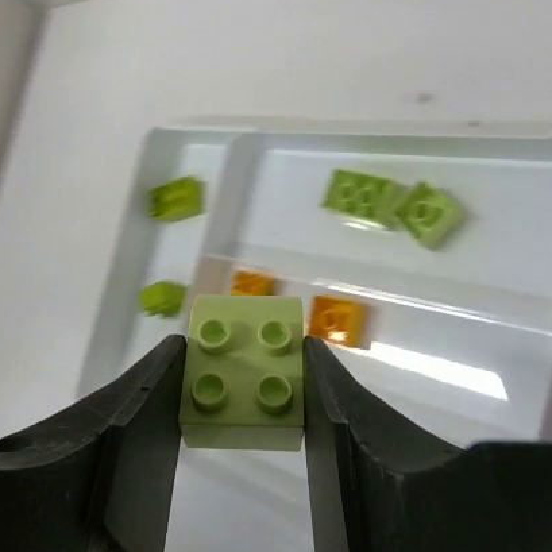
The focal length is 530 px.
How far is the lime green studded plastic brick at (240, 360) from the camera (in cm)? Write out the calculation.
Actual size ~ 4.1 cm
Opposite edges: (240, 297), (240, 448)
Apparent size = 448 - 297 = 151 px
Depth = focal length * actual size / apparent size = 530 * 4.1 / 151 = 14.4 cm
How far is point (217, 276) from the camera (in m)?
0.44
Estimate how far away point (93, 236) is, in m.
0.57
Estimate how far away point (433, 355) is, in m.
0.34
